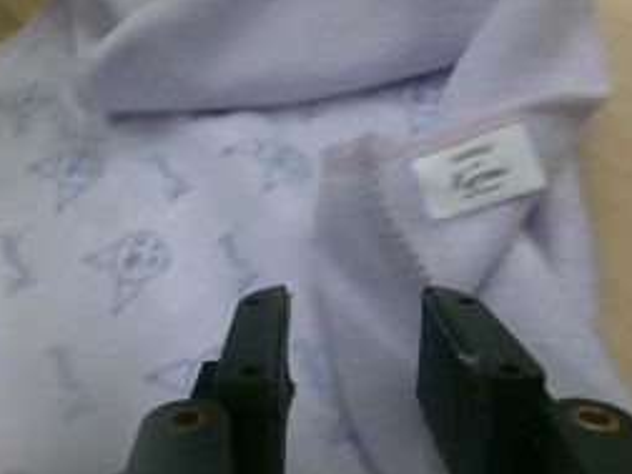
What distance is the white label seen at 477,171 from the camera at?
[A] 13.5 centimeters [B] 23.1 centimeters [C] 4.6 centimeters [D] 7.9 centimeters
[A]
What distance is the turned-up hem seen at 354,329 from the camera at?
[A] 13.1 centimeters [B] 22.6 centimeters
[A]
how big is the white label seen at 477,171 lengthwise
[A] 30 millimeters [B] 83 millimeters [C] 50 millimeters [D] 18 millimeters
[A]
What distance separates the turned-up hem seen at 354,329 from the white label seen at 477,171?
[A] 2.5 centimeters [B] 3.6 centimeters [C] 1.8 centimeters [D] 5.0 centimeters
[D]
